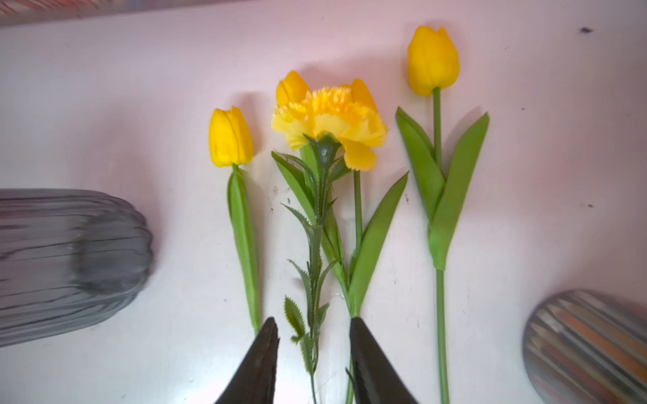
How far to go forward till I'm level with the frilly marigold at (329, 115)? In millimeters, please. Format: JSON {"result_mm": 69}
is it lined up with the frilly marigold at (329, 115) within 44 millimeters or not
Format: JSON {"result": false}
